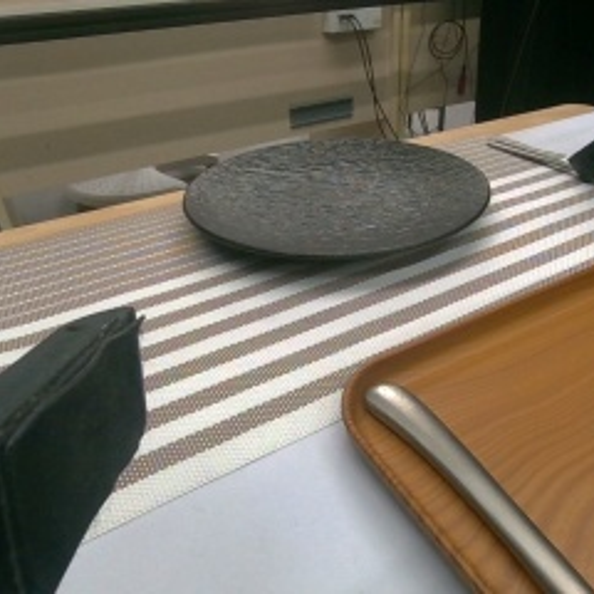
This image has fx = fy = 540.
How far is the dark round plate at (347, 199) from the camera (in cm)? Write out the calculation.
Actual size ≈ 19.8 cm
Edges: (184, 199), (488, 199)
Size in the image = 488 - 184 = 304 px
Depth = focal length × actual size / size in the image = 540 × 19.8 / 304 = 35.2 cm
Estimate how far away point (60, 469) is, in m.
0.067
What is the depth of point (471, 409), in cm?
21.4
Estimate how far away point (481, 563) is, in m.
0.159
